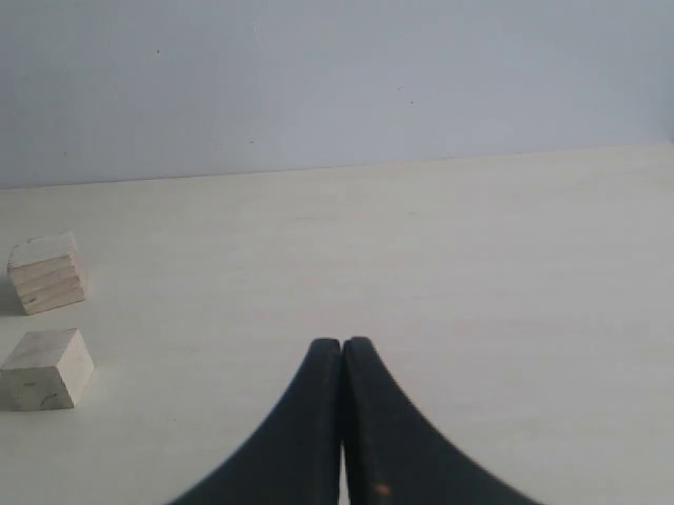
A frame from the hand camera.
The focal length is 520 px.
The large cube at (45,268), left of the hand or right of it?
left
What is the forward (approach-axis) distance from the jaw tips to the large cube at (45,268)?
around 31.8 cm
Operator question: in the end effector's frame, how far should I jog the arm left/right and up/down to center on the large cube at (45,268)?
25.0 cm left, 11.5 cm down
